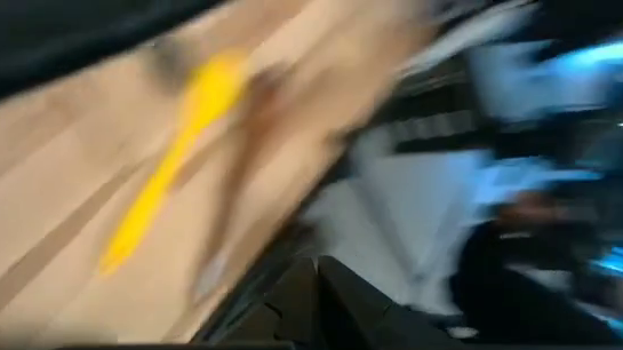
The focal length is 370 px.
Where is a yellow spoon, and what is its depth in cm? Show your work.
Location: (215, 87)
Endpoints: (117, 228), (239, 53)
Apparent size = sqrt((239 - 117)**2 + (228 - 53)**2) = 213 px
Physical size ~ 18.5 cm
Depth = focal length * physical size / apparent size = 370 * 18.5 / 213 = 32.1 cm
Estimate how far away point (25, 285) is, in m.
0.241
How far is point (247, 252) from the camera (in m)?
0.350
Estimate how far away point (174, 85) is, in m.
0.297
